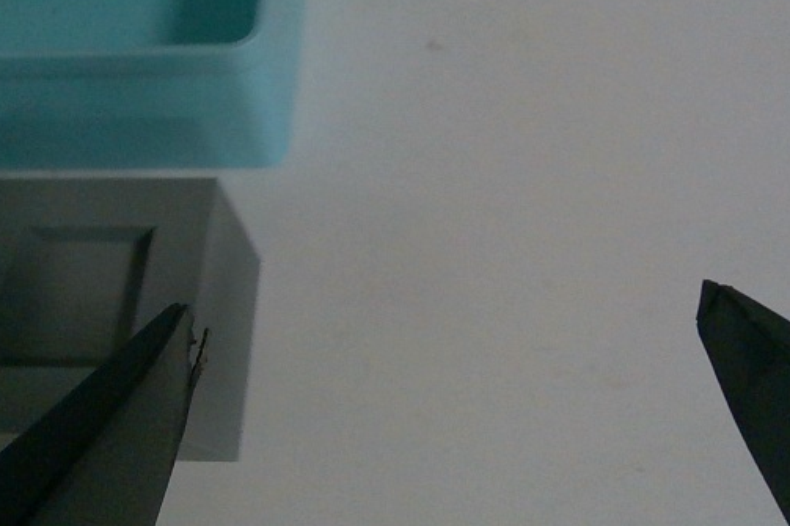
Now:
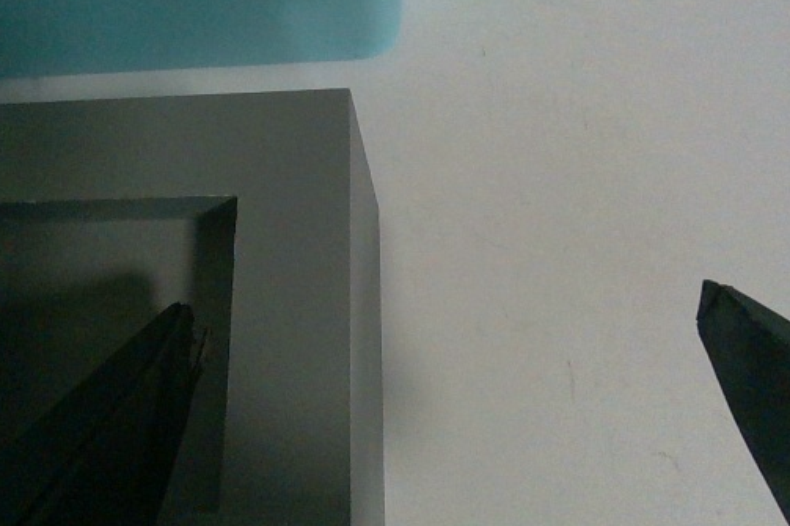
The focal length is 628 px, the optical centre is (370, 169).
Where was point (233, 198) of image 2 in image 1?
[152, 228]
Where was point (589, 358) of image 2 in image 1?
[379, 356]
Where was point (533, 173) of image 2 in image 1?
[359, 242]
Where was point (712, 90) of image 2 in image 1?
[477, 195]
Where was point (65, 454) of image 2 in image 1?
on the gripper
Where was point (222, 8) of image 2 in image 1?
[170, 134]
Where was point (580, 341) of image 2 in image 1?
[374, 346]
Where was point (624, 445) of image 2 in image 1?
[393, 409]
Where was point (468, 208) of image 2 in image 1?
[316, 262]
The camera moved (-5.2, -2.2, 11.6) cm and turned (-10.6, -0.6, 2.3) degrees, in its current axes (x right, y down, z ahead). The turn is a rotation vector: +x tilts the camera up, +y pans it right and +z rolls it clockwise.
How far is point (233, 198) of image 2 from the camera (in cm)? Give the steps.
Match in image 1: (152, 228)
Lens distortion: small
Corrected for the turn = (152, 228) rotated by (10.6, 0.6, -2.3) degrees = (160, 120)
Disparity in y = 120 - 198 = -78 px
Pixels from centre = 120 - 169 = -49 px
Depth = (focal length * move down - pixels from centre * move ahead) / disparity = (628 * (-2.2) - (-49) * 11.6) / (-78) = (-1381.6 - (-568.4)) / (-78) = -813.2 / (-78) = 10.4 cm
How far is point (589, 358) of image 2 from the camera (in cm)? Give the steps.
Match in image 1: (379, 356)
Lens distortion: small
Corrected for the turn = (379, 356) rotated by (10.6, 0.6, -2.3) degrees = (390, 234)
Disparity in x = 390 - 589 = -199 px
Pixels from centre = 390 - 370 = 20 px
Depth = (focal length * move right - pixels from centre * move ahead) / disparity = (628 * (-5.2) - 20 * 11.6) / (-199) = (-3265.6 - 232) / (-199) = -3497.6 / (-199) = 17.6 cm
